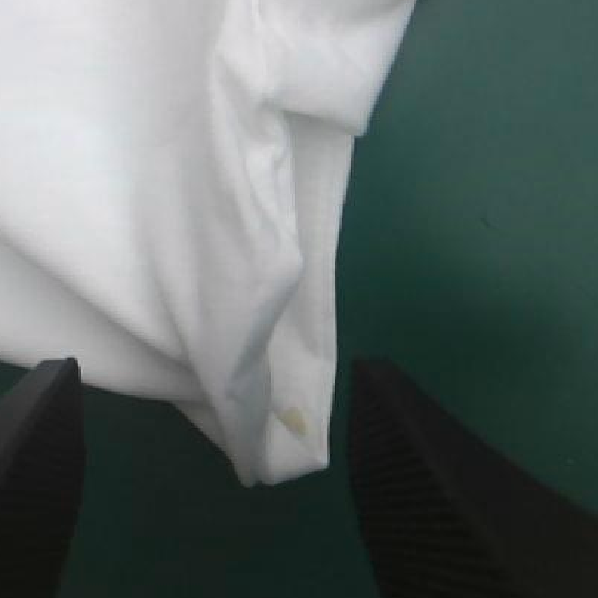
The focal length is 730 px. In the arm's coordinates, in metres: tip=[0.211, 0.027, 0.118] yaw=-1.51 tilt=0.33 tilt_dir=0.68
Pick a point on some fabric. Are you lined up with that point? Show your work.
Fabric: at (36, 128)
Going straight down, the gripper lands at: (222, 386)
Error right in the picture ≈ -0.048 m
Error up in the picture ≈ 0.047 m
Picture right, in the arm's axes = (cos(yaw), sin(yaw)) = (cos(-1.51), sin(-1.51)) = (0.061, -0.998)
Picture up, in the arm's axes = (-sin(yaw), cos(yaw)) = (0.998, 0.061)
Move = error right * picture right + error up * picture up = -0.048 * (0.061, -0.998) + 0.047 * (0.998, 0.061) = (0.044, 0.051) m
Goal = tip + move = (0.211, 0.027) + (0.044, 0.051) = (0.255, 0.078) m
Distance to move = sqrt(0.044^2 + 0.051^2) = 0.067 m
Lined up (within 0.02 m)? 0.067 >= 0.02, so no
